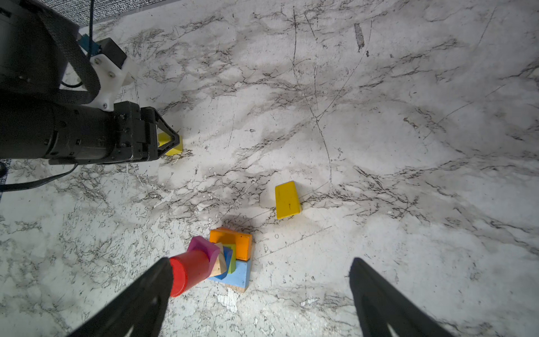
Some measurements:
Distance from the end of the fingers to the yellow wedge block near (289,206), please.
Answer:
14.6 cm
i need the depth for the orange brick near (223,235)
Answer:
25.6 cm
The orange brick near (223,235) sits on which side of the fingers, left or right?
Answer:
left
